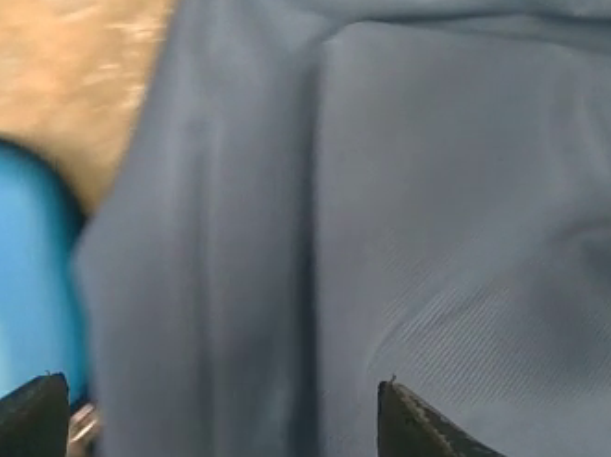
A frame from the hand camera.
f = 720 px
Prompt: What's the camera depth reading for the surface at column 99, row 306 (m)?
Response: About 0.194 m from the camera.

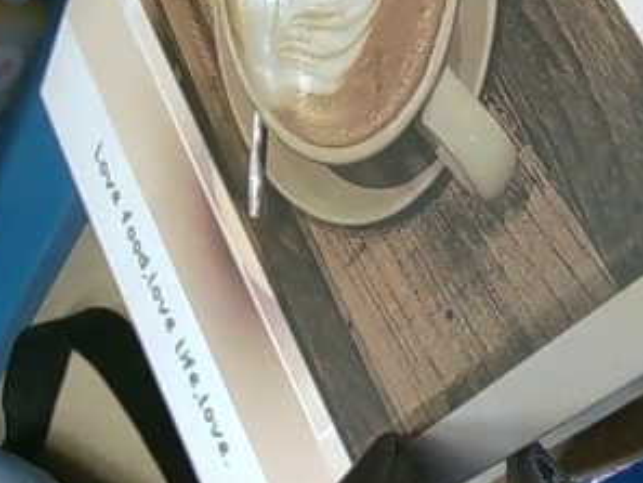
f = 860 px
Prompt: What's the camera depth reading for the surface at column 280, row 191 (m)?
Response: About 0.170 m from the camera.

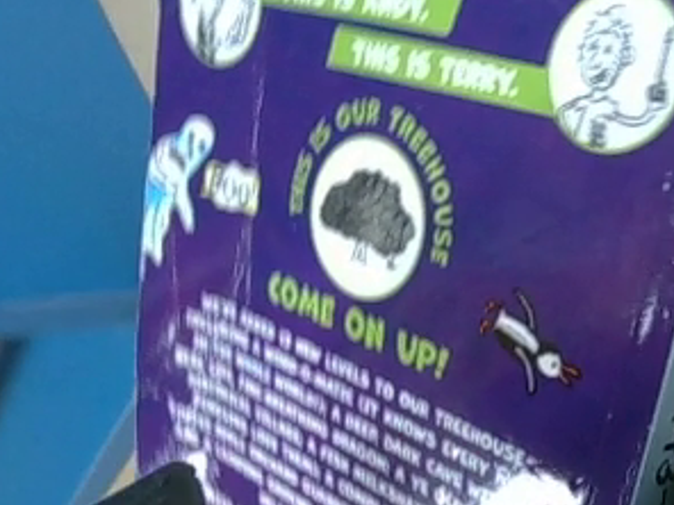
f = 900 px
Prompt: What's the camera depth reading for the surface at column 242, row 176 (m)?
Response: About 0.186 m from the camera.

